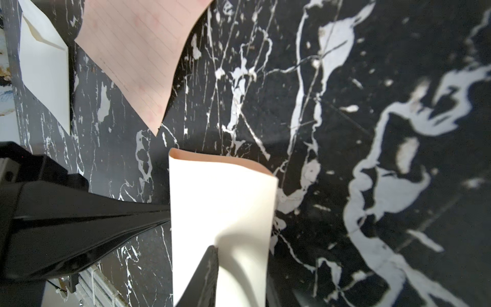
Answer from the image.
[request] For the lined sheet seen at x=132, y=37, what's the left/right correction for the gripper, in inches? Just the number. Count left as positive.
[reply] 3.5
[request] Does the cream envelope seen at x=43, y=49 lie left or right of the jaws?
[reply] left
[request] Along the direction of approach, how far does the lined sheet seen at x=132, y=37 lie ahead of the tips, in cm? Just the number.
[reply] 10.6
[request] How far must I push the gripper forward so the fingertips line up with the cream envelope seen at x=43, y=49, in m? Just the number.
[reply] 0.216
